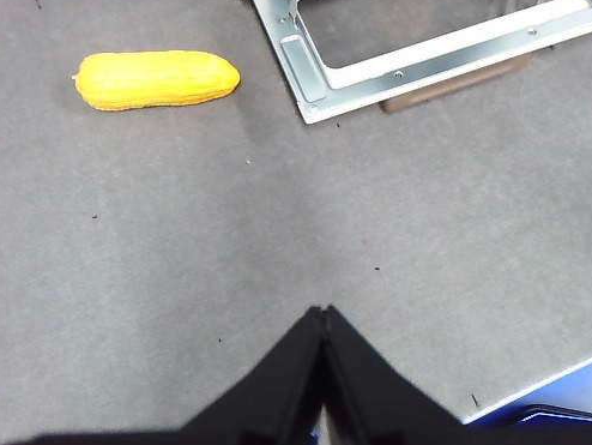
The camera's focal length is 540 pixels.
Based on this wrist cam shot, is the corn cob near x=155, y=79 left of where the TCP is now? Answer yes or no.
Answer:
Yes.
how much further does the gripper need to advance to be level with the corn cob near x=155, y=79
Answer:
36.3 cm.
